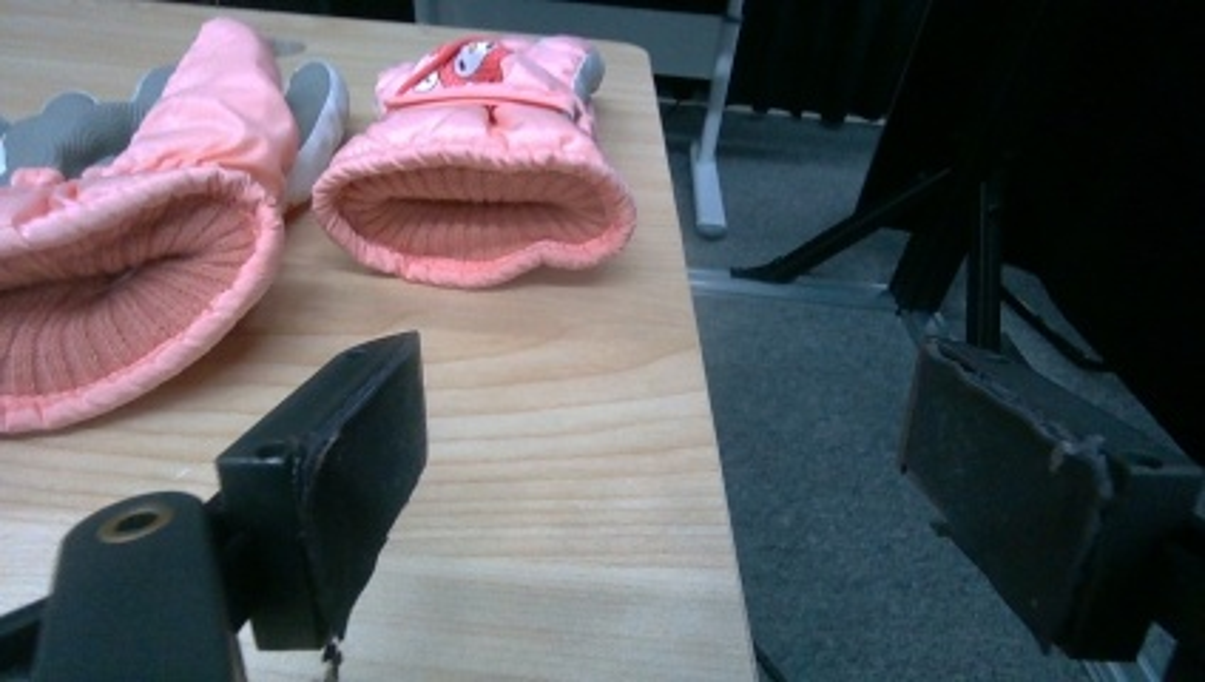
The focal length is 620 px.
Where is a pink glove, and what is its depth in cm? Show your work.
Location: (470, 194)
Edges: (314, 193), (596, 140)
Size in the image = sqrt((596 - 314)**2 + (193 - 140)**2) = 287 px
Actual size ~ 8.6 cm
Distance from the camera = focal length * actual size / size in the image = 620 * 8.6 / 287 = 18.6 cm
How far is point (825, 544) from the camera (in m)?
0.843
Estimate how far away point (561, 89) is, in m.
0.237
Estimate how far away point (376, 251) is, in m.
0.206
